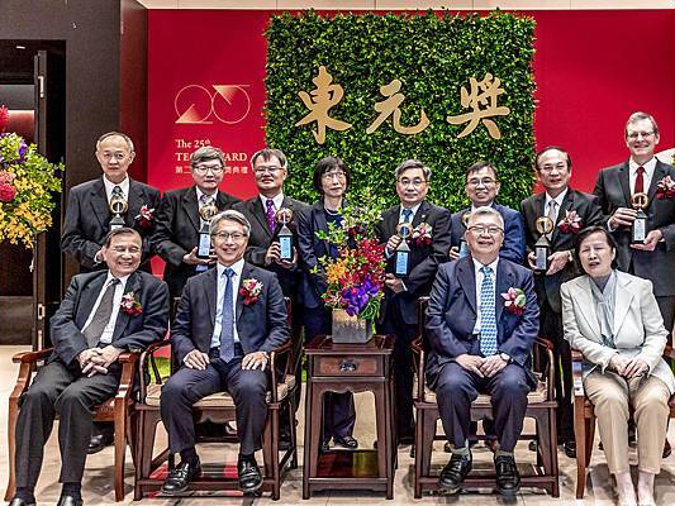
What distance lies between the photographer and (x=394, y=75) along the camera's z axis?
7479mm

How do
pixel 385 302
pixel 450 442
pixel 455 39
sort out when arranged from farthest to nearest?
1. pixel 455 39
2. pixel 385 302
3. pixel 450 442

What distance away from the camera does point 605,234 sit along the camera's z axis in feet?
14.7

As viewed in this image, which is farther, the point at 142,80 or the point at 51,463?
the point at 142,80

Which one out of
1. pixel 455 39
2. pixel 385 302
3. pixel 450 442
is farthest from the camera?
pixel 455 39

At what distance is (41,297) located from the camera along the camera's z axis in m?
7.35

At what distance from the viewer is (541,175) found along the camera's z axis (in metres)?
5.09

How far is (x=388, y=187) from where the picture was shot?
7.57 meters

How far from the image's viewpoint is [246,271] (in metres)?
4.59

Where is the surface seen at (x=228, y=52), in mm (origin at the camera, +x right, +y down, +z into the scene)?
(-1042, -1922, 8523)

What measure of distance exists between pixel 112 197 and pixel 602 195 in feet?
9.43

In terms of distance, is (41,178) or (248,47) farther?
(248,47)

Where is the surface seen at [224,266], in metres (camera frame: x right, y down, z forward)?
(-0.58, 0.07, 4.57)

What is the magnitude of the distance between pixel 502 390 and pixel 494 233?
790 mm

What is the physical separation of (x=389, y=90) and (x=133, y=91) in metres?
2.31

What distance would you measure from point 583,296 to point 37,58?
4704mm

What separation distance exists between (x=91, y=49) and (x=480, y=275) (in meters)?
4.39

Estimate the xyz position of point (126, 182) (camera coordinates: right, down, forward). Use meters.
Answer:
(-1.26, -0.42, 5.29)

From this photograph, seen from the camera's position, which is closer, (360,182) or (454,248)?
(454,248)

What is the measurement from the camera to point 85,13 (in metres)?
7.40

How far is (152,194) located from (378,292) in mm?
1671

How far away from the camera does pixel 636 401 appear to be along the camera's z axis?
4.24 meters

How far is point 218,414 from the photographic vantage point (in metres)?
4.27
